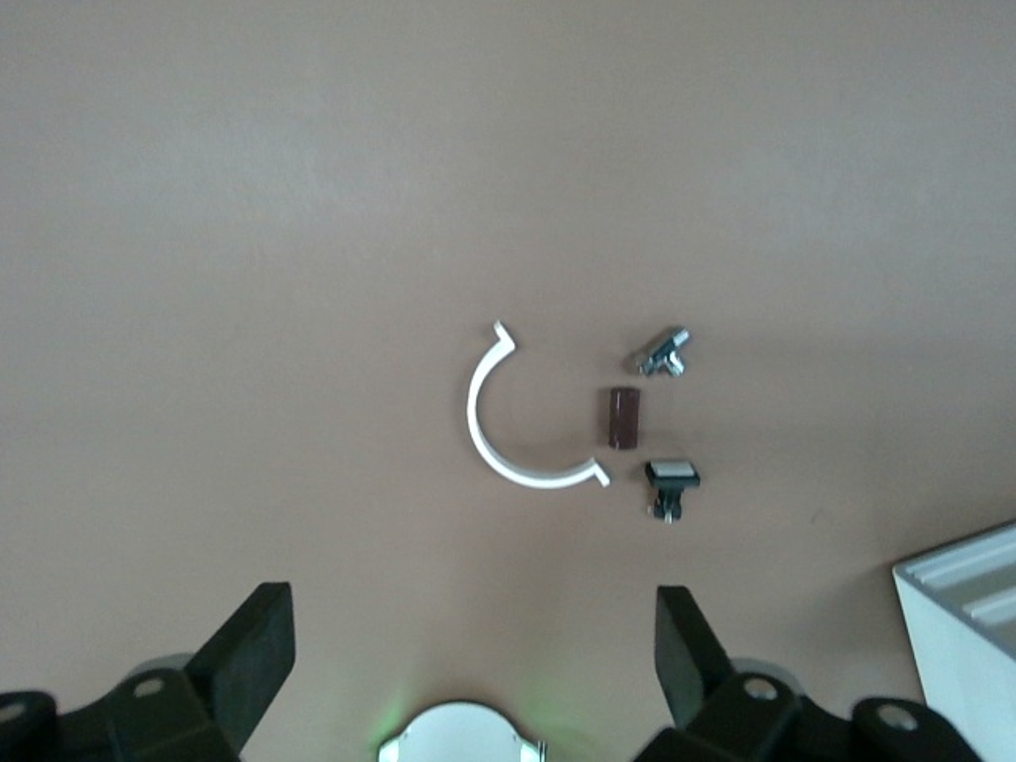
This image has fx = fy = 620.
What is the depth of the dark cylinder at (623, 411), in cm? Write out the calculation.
Real size ≈ 6.2 cm
Opposite edges: (622, 448), (625, 388)
Apparent size = √((625 − 622)² + (448 − 388)²) = 60 px
Depth = focal length × real size / apparent size = 620 × 6.2 / 60 = 64.1 cm
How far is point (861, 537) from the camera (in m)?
0.686
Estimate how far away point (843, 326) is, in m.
0.630
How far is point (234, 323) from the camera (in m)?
0.604
